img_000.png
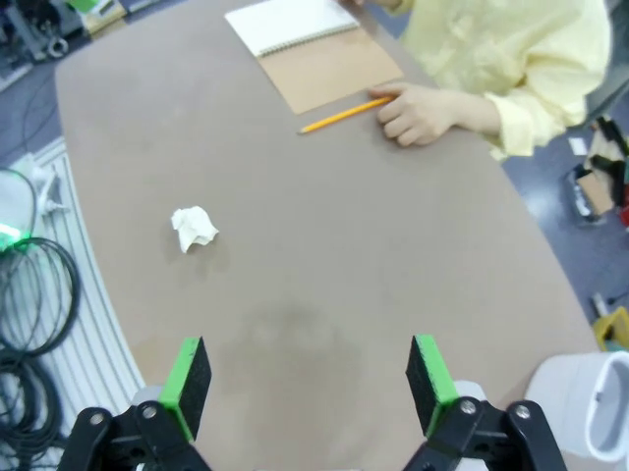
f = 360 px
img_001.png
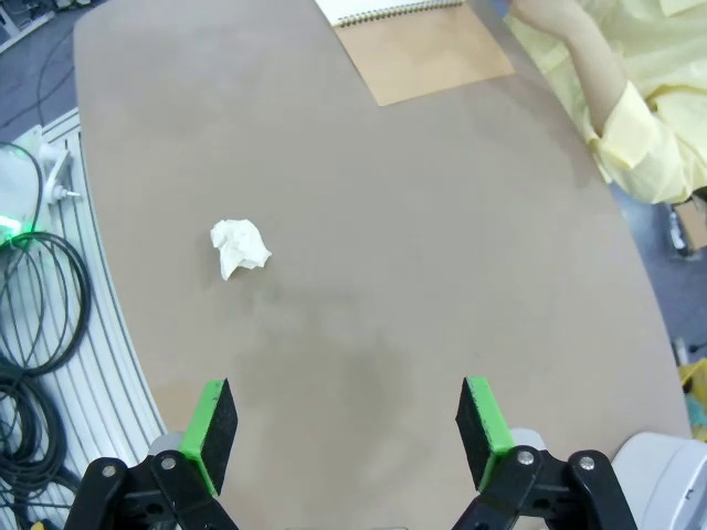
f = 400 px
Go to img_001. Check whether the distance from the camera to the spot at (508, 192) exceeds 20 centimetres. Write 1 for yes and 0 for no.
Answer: 1
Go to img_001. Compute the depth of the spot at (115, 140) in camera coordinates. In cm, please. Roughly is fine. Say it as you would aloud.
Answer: forty centimetres
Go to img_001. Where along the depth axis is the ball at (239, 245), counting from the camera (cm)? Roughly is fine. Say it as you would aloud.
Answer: thirty-six centimetres
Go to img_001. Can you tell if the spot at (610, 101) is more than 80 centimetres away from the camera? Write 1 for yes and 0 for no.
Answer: 0
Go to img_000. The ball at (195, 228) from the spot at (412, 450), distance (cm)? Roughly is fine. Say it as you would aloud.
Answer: thirty-eight centimetres
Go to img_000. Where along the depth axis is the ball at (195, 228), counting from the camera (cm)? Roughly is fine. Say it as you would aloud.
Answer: forty-one centimetres
